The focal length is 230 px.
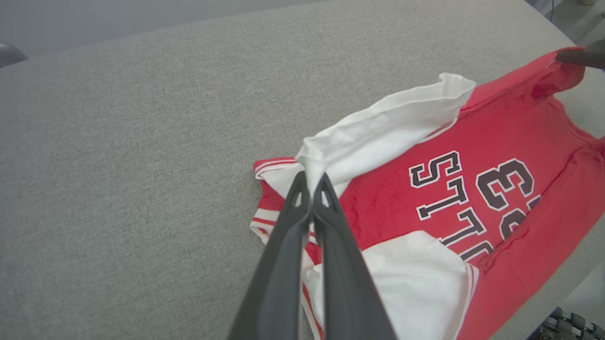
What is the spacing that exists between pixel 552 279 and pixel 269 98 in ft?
1.17

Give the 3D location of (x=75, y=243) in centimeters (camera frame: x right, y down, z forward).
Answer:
(-17.9, 6.5, 17.3)

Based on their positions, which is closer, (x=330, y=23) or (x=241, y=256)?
(x=241, y=256)

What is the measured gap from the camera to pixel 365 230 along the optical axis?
0.20m

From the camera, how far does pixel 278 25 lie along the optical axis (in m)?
0.31

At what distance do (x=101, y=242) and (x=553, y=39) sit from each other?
2.411 ft

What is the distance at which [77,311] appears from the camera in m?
0.16

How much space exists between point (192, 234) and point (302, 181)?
0.14 meters

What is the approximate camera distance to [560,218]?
0.24 m

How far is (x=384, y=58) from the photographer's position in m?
0.30

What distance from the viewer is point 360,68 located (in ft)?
0.93

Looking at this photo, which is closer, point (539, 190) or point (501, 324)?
point (501, 324)

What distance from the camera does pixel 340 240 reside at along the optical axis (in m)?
0.07

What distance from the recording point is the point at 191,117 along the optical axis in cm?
22.6

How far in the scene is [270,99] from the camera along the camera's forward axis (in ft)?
0.81

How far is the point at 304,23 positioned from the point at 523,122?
316mm

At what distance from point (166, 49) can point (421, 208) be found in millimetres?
330

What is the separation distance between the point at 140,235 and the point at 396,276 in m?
0.21

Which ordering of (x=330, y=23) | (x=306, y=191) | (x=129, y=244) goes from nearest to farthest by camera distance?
1. (x=306, y=191)
2. (x=129, y=244)
3. (x=330, y=23)

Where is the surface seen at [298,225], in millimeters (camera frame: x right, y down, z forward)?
(-1, 21, 78)

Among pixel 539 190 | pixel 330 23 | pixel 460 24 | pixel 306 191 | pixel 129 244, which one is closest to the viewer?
pixel 306 191

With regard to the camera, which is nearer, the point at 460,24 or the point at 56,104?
the point at 56,104

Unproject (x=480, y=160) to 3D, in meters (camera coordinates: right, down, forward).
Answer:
(0.196, -0.001, 0.250)
